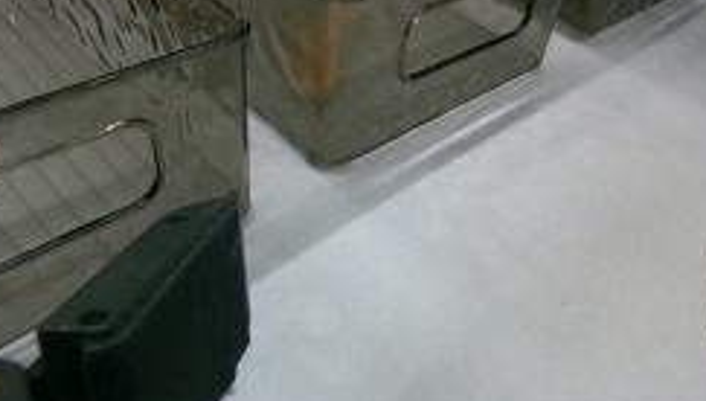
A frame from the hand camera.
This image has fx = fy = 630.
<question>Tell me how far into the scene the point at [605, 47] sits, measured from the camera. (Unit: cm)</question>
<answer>34.8</answer>
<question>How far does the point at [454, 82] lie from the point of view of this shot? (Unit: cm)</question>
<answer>27.3</answer>
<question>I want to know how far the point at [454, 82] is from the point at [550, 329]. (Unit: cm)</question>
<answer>11.8</answer>
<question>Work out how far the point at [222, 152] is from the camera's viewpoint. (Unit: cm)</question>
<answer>20.4</answer>
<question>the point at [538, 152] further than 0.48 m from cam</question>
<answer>nope</answer>
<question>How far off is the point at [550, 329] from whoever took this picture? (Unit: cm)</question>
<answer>20.7</answer>
